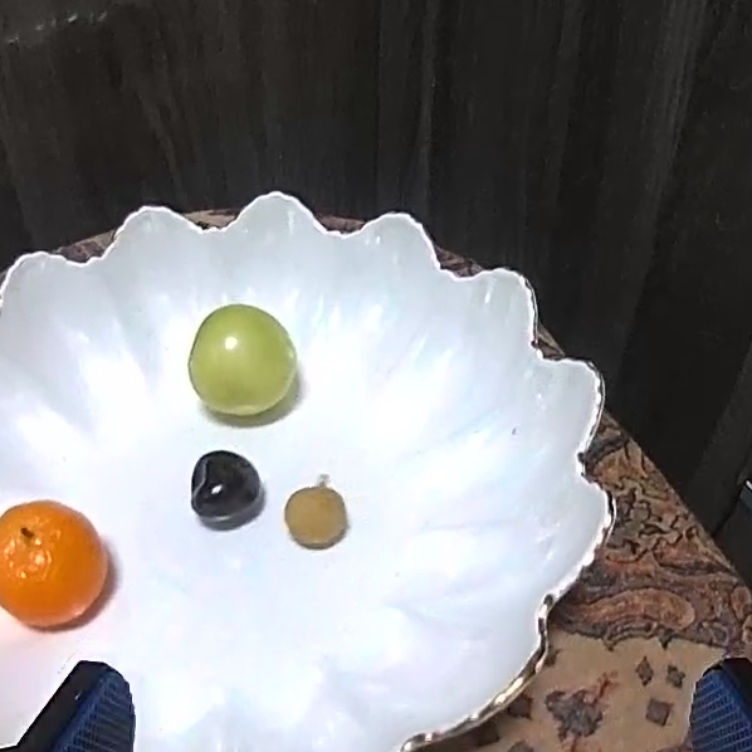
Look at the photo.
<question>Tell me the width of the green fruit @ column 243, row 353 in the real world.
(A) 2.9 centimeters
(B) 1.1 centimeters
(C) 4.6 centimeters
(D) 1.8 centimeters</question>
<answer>C</answer>
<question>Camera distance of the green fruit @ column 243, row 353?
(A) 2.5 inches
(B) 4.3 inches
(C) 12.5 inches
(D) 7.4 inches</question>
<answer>C</answer>
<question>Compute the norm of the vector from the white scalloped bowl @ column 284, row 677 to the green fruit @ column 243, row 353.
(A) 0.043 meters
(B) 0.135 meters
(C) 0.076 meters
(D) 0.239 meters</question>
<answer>B</answer>
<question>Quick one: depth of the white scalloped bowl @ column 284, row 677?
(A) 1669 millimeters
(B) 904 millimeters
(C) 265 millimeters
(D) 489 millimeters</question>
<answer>C</answer>
